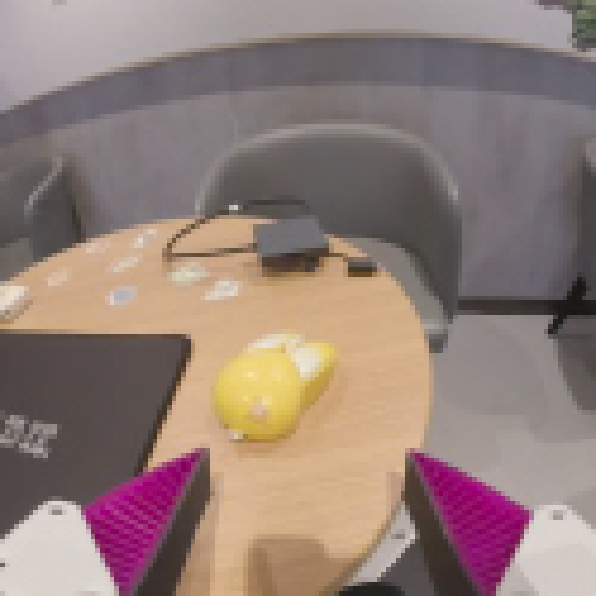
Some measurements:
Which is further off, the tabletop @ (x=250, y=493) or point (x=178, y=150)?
Point (x=178, y=150) is deeper.
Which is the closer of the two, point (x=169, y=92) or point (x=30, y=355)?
Point (x=30, y=355).
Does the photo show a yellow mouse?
yes
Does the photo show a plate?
no
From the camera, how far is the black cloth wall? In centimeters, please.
I don't see the black cloth wall anywhere in the frame.
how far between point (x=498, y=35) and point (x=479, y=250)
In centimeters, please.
I get 81.2cm.
